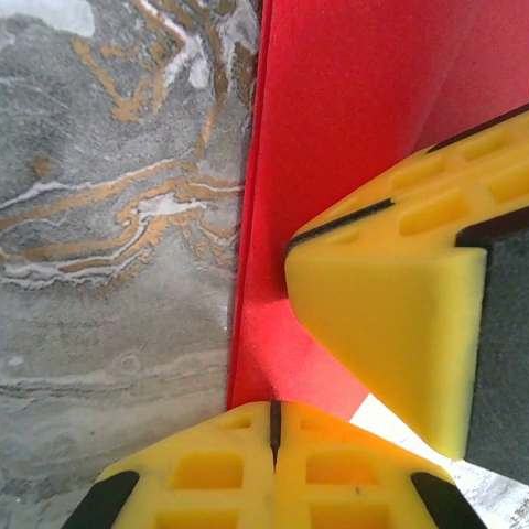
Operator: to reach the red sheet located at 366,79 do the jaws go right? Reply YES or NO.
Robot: YES
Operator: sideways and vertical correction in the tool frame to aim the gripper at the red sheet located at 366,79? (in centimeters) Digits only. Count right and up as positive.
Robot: [1.8, 6.8]
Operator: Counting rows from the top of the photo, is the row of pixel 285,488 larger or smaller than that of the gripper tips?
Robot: larger
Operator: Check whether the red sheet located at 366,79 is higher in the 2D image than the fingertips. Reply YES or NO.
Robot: YES
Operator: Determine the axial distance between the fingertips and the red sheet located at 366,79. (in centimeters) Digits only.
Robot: 2.6
